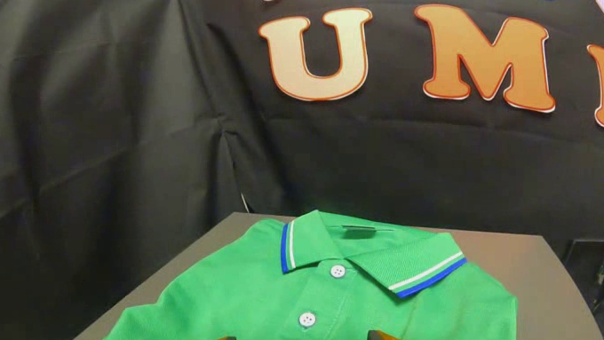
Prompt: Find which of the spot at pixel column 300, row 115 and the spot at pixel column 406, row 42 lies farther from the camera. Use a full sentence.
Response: Of the spot at pixel column 300, row 115 and the spot at pixel column 406, row 42, the more distant from the viewpoint is the spot at pixel column 300, row 115.

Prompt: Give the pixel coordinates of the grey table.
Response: column 544, row 315

